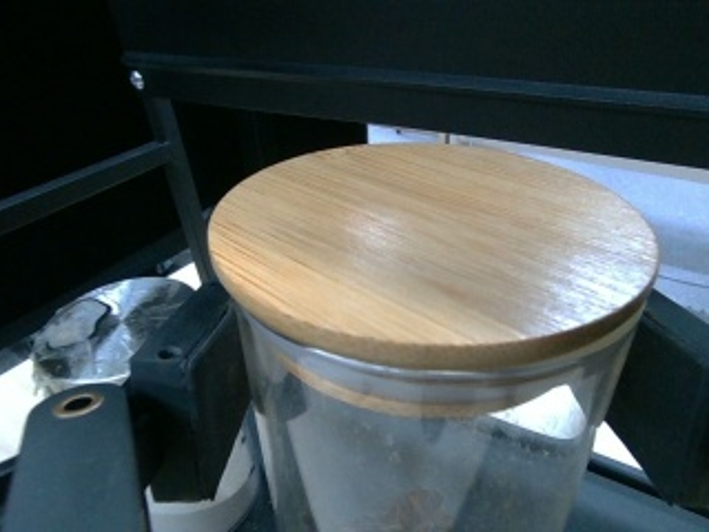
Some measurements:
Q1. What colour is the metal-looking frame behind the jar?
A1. Black

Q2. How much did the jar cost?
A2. I can't tell the jar's price from a photo.

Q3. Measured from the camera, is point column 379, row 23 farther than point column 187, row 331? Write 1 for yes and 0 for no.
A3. 1

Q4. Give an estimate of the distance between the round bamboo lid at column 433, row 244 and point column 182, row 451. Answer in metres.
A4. Close to 0.048 m.

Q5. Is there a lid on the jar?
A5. Yes, there is.

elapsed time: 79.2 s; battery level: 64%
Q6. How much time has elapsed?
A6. 79.2 s

